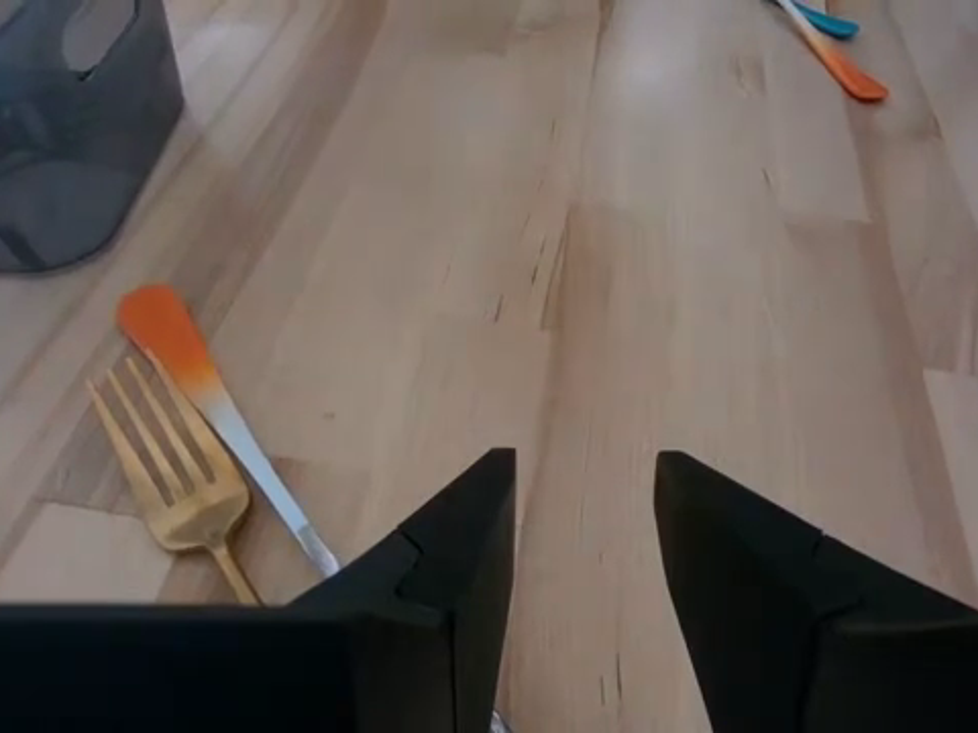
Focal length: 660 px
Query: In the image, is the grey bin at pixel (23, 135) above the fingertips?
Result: Yes.
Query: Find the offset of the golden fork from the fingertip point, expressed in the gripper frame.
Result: That's 0.11 m left, 0.05 m down and 0.06 m forward.
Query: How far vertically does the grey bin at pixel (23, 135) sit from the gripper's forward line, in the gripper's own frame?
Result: A correction of 0.06 m up.
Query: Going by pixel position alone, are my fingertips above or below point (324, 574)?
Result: The fingertips appear above point (324, 574) in the photo.
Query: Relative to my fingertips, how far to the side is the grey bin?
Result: My estimate is 0.16 m left.
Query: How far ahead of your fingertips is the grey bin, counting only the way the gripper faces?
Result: Roughly 0.11 m ahead of the tips.
